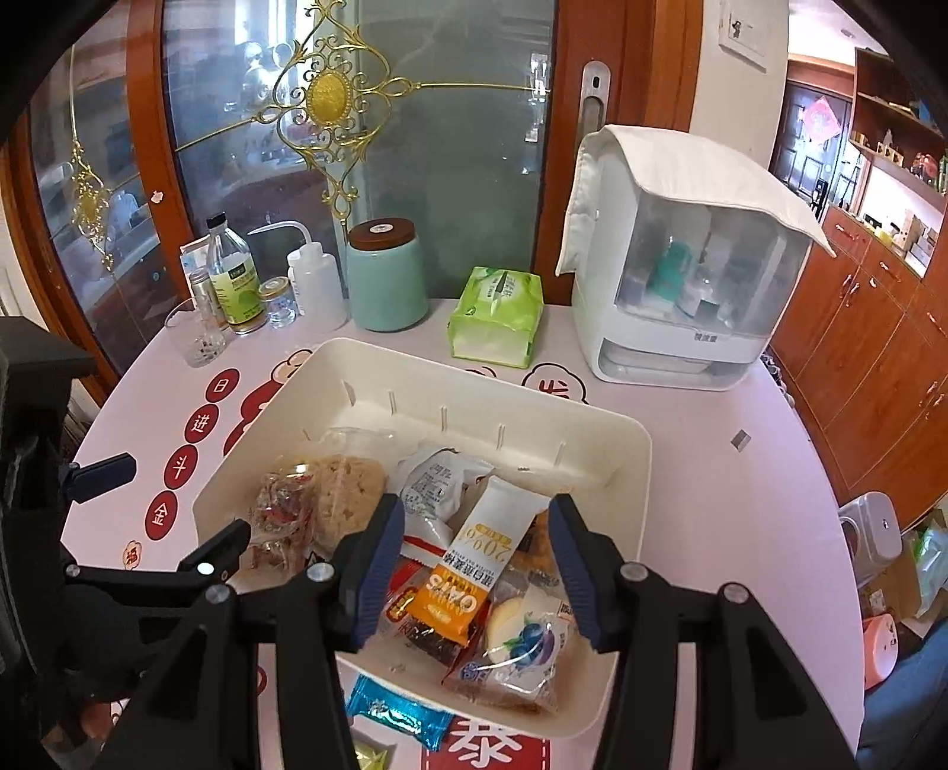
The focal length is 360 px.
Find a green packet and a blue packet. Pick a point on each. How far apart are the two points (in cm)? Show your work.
Green packet: pixel (495, 319), depth ≈ 40.6 cm
Blue packet: pixel (370, 699), depth ≈ 19.4 cm
Difference in the image plane ≈ 33.0 cm
Depth difference = 40.6 - 19.4 = 21.2 cm
Distance = sqrt(difference in the image plane^2 + depth difference^2) = sqrt(33.0^2 + 21.2^2) = 39.2 cm
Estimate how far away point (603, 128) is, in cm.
25.1
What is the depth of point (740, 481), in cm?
33.8
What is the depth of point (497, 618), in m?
0.21
